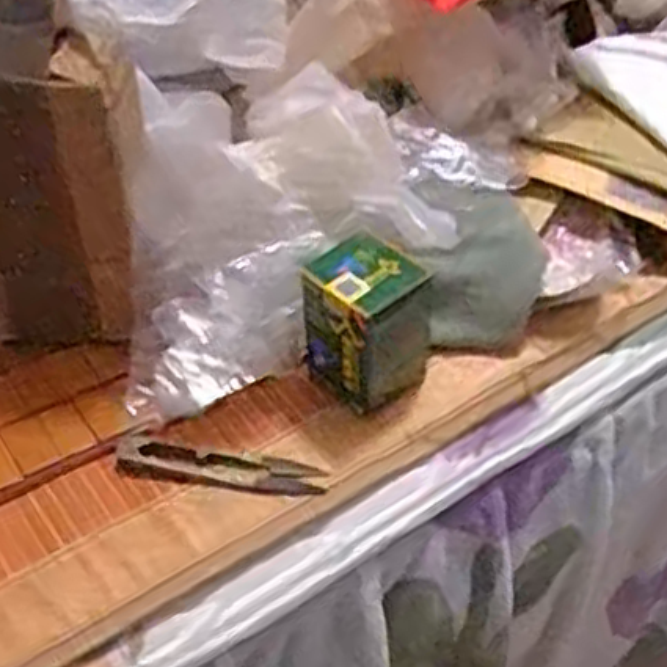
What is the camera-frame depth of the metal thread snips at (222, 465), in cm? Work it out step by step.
Opposite edges: (115, 451), (326, 487)
Real size across the line of sight: about 10.4 cm
Size in the image = sqrt((326 - 115)^2 + (487 - 451)^2) = 214 px
Focal length: about 1010 px
Depth = focal length * real size / size in the image = 1010 * 10.4 / 214 = 49.1 cm
